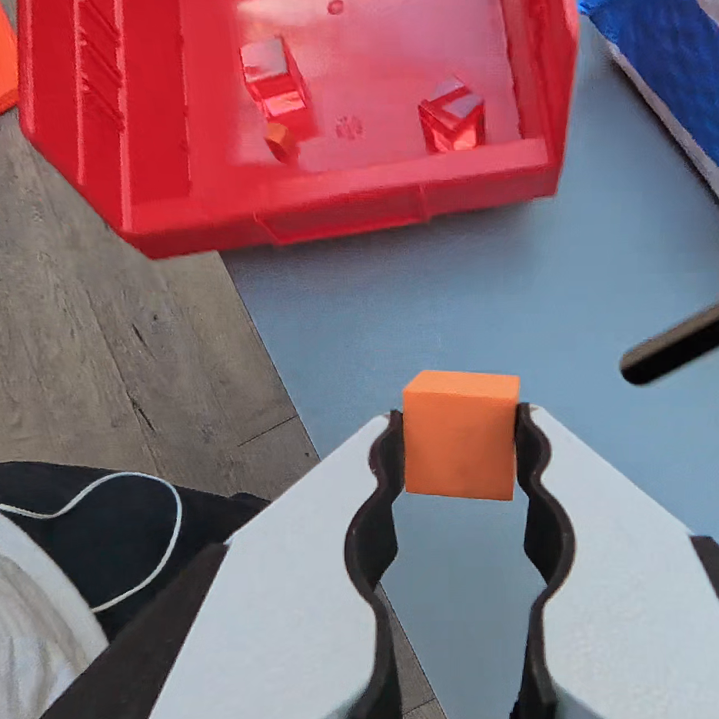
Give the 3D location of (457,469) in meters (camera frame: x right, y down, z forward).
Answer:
(0.023, 0.026, 0.139)

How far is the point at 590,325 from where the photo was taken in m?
0.302

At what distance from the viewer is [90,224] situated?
5.098 feet

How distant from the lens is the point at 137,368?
1403 millimetres

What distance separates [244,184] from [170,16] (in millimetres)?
110

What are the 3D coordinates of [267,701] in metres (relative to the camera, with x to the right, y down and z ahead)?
(-0.010, 0.039, 0.068)

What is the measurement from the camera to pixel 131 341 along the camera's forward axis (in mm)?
1428

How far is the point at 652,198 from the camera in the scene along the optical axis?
0.316m

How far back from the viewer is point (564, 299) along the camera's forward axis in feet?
1.019

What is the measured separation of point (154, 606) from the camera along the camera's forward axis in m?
0.085

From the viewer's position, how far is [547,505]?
3.76 inches

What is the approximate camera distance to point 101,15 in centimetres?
35.0

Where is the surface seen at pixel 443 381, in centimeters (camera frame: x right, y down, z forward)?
(2.1, 0.6, 14.6)
